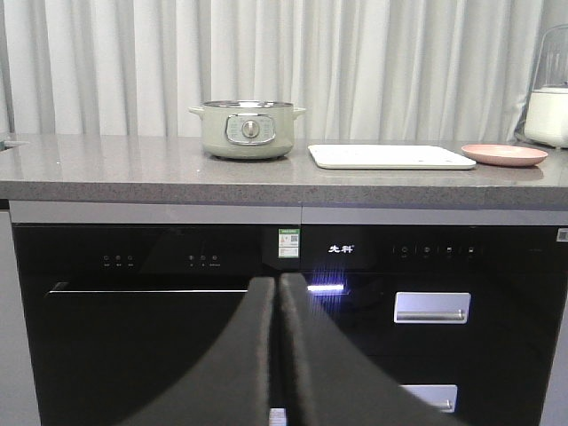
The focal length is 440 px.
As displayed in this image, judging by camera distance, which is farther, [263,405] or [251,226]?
[251,226]

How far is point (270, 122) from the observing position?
1.05 meters

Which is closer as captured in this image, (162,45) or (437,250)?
(437,250)

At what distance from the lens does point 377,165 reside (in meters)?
1.02

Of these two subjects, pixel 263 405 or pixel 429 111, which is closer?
pixel 263 405

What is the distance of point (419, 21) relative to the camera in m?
1.39

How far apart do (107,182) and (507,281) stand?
86.5 cm

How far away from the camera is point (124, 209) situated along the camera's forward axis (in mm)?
893

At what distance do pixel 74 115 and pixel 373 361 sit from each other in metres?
1.20

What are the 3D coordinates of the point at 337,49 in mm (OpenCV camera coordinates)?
(204, -463, 1406)

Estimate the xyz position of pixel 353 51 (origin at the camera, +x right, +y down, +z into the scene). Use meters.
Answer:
(0.261, -0.466, 1.442)

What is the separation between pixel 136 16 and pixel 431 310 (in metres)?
1.20

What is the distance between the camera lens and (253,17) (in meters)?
1.41

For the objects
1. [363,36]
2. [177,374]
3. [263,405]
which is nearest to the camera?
[263,405]

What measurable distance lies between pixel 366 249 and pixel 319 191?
0.560 feet

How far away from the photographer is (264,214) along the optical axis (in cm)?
90.7

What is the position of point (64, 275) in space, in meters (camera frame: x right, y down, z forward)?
(-0.434, 0.168, 0.921)

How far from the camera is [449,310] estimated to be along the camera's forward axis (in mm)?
979

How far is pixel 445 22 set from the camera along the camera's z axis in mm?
1410

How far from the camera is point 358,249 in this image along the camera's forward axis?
0.94m

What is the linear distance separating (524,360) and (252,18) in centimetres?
120.4

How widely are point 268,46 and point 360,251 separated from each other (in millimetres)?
799

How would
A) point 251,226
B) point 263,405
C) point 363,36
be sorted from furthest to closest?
1. point 363,36
2. point 251,226
3. point 263,405
